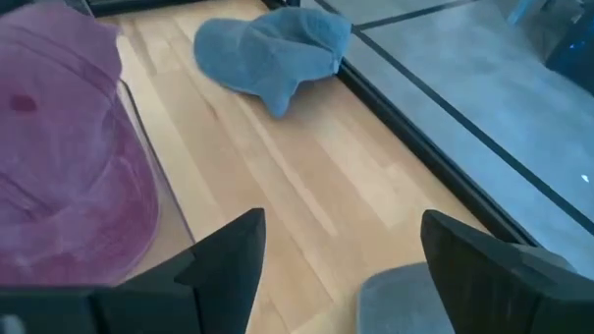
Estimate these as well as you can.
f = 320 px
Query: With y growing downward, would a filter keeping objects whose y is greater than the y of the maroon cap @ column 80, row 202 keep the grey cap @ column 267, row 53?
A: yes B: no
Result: B: no
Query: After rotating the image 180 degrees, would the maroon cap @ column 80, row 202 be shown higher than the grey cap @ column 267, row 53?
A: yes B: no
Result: A: yes
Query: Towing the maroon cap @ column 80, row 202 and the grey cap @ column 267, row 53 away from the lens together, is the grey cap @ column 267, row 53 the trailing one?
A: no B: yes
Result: A: no
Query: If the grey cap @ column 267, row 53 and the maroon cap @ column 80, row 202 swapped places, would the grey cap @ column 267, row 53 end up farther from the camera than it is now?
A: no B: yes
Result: A: no
